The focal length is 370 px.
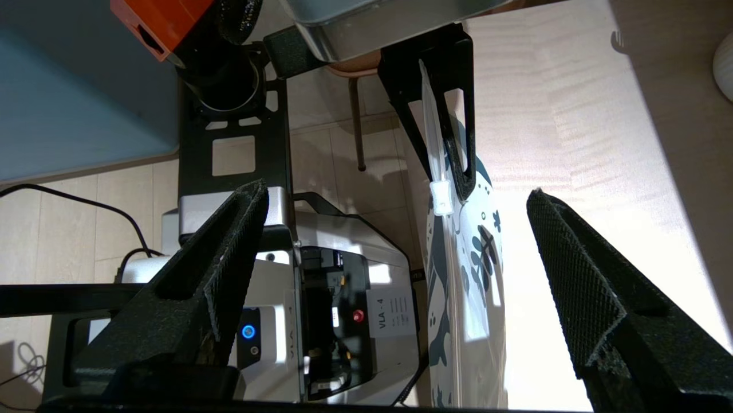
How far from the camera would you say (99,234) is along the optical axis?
4.341 feet

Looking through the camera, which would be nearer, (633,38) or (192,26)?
(633,38)

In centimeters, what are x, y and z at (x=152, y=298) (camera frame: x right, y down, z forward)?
(-4.2, 1.9, 7.3)

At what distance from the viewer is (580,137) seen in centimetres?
32.4

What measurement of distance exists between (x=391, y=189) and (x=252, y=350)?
31.67 inches

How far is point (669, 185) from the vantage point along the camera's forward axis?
0.999 feet

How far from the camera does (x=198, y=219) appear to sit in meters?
0.490

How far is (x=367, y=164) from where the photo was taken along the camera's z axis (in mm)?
1233

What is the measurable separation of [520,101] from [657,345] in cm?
31.3

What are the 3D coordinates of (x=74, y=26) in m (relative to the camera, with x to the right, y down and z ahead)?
(-0.648, -0.394, 0.815)

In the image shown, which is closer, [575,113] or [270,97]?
[575,113]

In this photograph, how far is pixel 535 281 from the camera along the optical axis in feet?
0.977

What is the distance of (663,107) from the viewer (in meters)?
0.322

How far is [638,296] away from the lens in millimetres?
75

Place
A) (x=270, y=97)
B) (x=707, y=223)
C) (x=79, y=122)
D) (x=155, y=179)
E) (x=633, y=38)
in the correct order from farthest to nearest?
(x=155, y=179), (x=79, y=122), (x=270, y=97), (x=633, y=38), (x=707, y=223)

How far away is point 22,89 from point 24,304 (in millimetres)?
1049

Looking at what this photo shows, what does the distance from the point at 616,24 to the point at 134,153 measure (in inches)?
56.18

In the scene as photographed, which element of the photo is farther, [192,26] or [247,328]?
[247,328]

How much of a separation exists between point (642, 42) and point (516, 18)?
11.7 centimetres

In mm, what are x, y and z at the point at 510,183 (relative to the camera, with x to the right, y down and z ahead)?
(128, -18, 321)

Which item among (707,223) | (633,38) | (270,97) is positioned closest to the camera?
(707,223)

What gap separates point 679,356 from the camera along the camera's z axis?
0.063 meters

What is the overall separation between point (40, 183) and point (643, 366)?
1858mm
